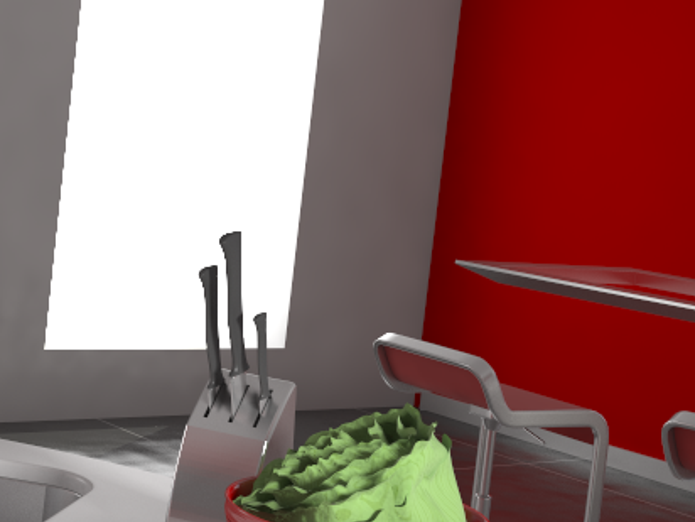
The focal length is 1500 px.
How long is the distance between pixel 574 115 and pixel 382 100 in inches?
36.4

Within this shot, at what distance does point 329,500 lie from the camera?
1.22m

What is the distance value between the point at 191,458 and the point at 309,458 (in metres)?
0.21

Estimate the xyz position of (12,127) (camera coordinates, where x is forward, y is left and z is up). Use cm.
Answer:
(590, 134, 53)

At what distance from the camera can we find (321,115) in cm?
699

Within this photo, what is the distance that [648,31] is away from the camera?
666 cm

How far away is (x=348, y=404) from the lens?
7.36 metres

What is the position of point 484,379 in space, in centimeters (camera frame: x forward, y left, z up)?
(336, -30, -26)

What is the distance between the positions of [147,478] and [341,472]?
1.97ft

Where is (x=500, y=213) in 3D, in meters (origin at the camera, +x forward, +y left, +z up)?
(7.27, -0.73, 0.23)

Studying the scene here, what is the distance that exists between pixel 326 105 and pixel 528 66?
994 millimetres

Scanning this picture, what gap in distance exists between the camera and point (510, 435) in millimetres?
7164

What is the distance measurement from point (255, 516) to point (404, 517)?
0.43ft

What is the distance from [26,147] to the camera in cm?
596

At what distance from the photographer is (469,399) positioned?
3491 millimetres

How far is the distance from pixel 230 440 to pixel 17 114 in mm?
4664

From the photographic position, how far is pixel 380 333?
7439 mm

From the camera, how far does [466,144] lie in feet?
24.4
